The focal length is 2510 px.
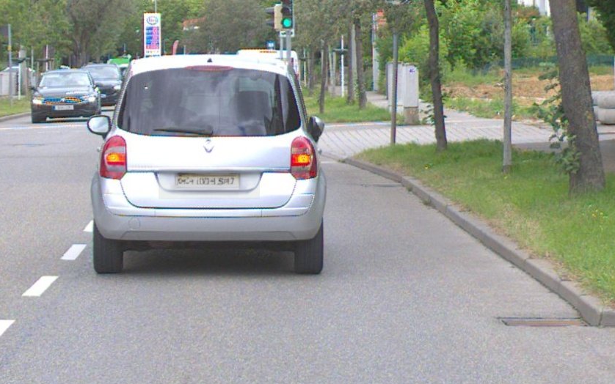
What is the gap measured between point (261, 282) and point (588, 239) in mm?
2766

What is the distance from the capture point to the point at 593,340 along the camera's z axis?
1406 centimetres

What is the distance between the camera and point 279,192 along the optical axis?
17063mm

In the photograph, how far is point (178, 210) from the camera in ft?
55.7

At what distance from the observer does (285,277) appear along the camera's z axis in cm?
1821

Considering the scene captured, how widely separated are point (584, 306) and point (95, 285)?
3634 millimetres

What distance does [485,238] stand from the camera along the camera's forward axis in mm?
22138

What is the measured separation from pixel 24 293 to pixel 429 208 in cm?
1049

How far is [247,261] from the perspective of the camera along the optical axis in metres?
17.8

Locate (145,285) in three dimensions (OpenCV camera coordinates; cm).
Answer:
(-113, 65, 1762)

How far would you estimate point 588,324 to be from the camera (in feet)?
49.5

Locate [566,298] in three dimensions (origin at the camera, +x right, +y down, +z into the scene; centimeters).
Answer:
(171, 70, 1660)

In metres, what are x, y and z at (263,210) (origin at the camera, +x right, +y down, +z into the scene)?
(-0.30, 0.13, 16.98)

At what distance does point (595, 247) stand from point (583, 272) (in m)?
0.78

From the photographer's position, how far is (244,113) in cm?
1706

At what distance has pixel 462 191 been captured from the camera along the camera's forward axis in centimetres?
2775
